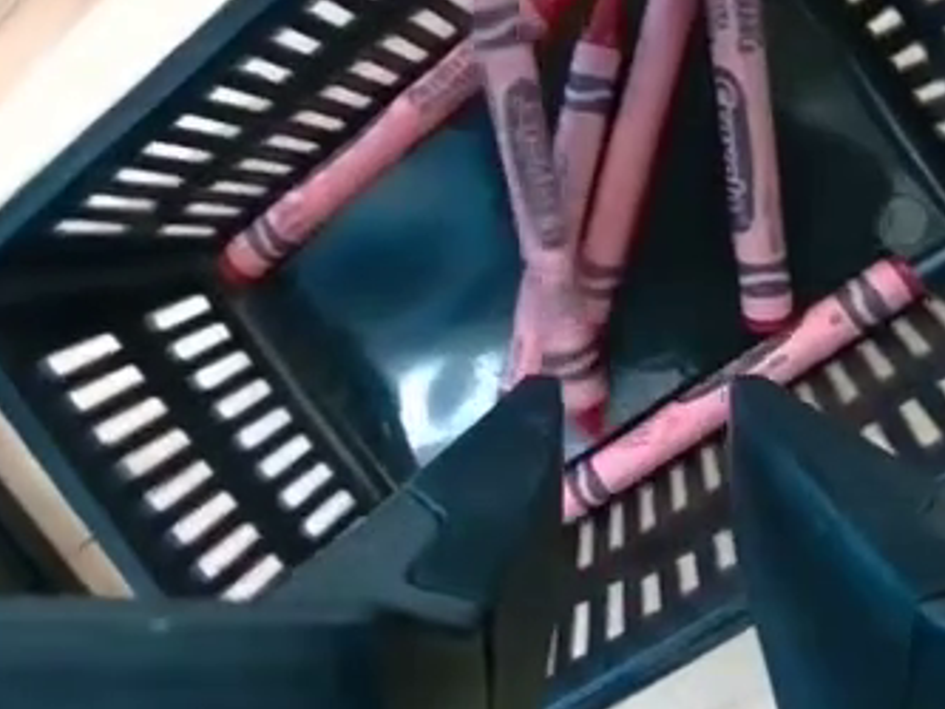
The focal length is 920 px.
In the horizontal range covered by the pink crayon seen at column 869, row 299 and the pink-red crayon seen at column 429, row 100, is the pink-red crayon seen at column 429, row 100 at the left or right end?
Left.

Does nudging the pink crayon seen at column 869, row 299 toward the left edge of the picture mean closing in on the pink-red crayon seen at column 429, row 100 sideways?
Yes.

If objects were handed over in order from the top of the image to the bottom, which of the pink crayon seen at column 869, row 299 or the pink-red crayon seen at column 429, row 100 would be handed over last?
The pink crayon.

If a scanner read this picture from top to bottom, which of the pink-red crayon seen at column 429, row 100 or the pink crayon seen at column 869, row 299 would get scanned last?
The pink crayon.

